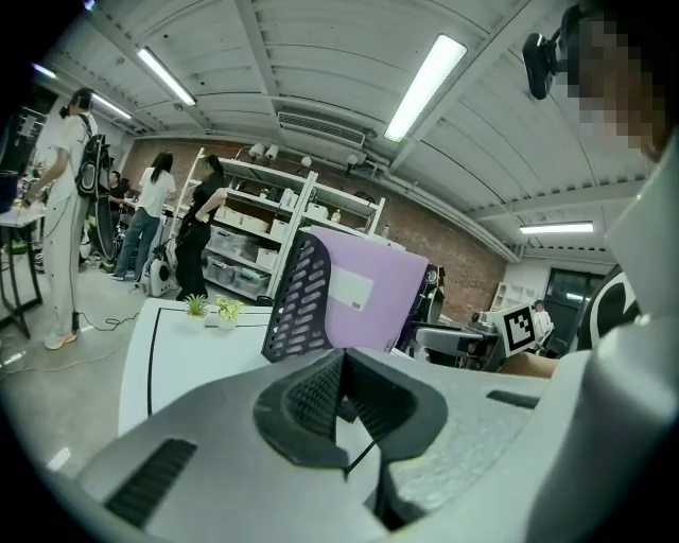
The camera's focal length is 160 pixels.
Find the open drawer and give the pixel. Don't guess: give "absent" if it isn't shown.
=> absent
Depth to the spot at pixel (448,233), please.
=> 2.91 m
closer one? the spot at pixel (334,203) / the folder at (366,302)
Don't guess: give "absent" if it isn't shown.
=> the folder at (366,302)
Check if the spot at pixel (397,187) is closer to camera than the spot at pixel (449,203).
=> yes
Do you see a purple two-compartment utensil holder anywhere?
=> no
